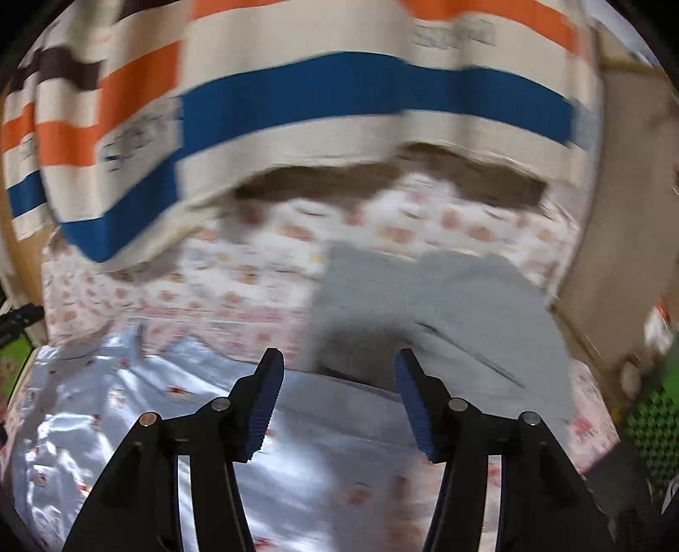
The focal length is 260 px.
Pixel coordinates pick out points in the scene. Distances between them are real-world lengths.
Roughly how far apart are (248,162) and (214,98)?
7.2cm

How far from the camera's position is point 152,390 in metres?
0.226

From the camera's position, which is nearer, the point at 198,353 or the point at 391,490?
the point at 391,490

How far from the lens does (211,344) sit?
12.12 inches

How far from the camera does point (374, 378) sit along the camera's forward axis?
0.202 metres

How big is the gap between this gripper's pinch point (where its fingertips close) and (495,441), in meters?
0.085

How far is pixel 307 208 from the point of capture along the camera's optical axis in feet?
0.995

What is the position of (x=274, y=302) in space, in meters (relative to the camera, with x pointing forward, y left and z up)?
(0.384, 0.098, -0.024)

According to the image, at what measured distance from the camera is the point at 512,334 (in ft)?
0.676

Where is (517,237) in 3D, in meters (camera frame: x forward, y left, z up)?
(0.325, -0.271, 0.073)

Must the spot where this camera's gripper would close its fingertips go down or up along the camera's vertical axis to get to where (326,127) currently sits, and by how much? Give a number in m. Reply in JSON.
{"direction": "up", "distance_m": 0.175}

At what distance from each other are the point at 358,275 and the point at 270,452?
0.640ft

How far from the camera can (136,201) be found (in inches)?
8.86

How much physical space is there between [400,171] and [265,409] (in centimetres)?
39.1

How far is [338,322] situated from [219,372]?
0.151 m

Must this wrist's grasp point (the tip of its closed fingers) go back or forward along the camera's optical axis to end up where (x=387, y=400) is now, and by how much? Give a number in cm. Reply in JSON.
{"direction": "forward", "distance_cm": 6.7}

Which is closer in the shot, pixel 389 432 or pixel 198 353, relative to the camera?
pixel 389 432

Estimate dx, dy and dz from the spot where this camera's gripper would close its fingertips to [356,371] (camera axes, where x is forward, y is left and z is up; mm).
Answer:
(79, -13, -35)

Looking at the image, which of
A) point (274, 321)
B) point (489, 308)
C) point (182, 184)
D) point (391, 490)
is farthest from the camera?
point (274, 321)

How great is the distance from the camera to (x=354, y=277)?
0.906 feet

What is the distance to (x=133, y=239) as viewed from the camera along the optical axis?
0.811ft

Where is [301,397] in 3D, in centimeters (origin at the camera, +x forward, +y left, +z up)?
(21.3, 3.3, -9.8)

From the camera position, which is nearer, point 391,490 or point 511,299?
point 391,490

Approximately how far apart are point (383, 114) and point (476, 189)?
0.234m

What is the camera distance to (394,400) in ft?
0.640

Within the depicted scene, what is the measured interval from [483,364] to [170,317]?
419 mm

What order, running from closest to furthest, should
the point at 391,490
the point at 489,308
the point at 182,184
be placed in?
the point at 391,490 → the point at 182,184 → the point at 489,308
